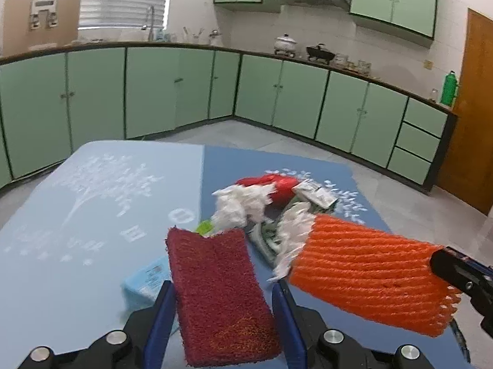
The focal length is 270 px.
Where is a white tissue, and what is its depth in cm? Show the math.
Position in the image: (237, 201)
Opposite edges: (215, 210), (271, 200)
Apparent span = sqrt((271 - 215)^2 + (210 - 200)^2) = 57 px
Actual span: about 6.5 cm
Depth = focal length * actual span / apparent span = 270 * 6.5 / 57 = 30.8 cm
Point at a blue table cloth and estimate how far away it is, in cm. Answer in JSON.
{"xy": [46, 283], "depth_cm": 21.4}
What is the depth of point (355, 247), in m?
0.17
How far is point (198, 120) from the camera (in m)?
2.31
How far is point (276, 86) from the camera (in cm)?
227.9
